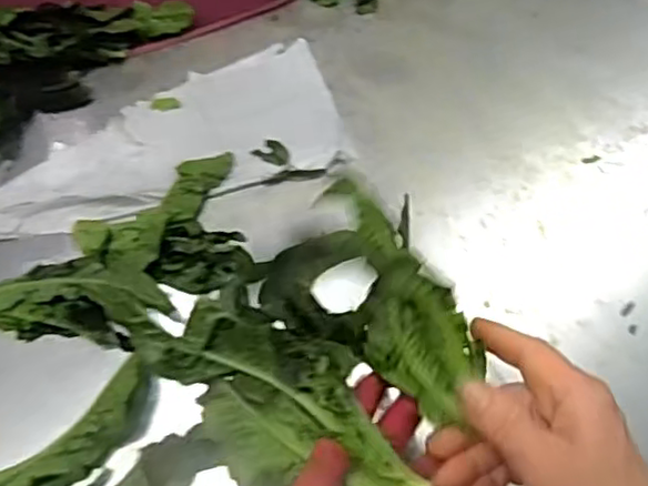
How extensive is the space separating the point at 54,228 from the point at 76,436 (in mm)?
184

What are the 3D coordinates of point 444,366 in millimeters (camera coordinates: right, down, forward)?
(64, 63, 370)

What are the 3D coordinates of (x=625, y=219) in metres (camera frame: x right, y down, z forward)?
(0.279, -0.021, 0.612)

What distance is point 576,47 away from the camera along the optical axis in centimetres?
69.4

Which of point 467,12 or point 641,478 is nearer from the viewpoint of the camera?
point 641,478

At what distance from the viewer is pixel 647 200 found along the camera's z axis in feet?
2.033

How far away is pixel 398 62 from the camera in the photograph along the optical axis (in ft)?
2.272

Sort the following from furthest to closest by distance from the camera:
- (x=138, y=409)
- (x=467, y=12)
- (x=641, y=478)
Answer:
1. (x=467, y=12)
2. (x=138, y=409)
3. (x=641, y=478)

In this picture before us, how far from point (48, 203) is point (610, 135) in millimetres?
519

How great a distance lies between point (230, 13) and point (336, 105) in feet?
0.550

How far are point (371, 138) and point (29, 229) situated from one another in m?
0.304

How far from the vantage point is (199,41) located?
2.384 ft

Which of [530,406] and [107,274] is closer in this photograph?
[530,406]

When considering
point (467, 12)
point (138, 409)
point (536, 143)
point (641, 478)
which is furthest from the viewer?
point (467, 12)

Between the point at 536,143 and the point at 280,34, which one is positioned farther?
the point at 280,34

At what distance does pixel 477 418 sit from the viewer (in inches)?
14.11

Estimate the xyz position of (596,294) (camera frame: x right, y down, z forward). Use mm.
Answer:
(239, 46, 592)

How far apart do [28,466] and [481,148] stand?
43.6cm

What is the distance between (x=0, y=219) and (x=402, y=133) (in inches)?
13.93

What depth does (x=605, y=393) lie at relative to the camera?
340 millimetres

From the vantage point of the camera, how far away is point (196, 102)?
69.6cm

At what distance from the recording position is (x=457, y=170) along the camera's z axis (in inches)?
25.42

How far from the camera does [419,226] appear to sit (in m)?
0.626
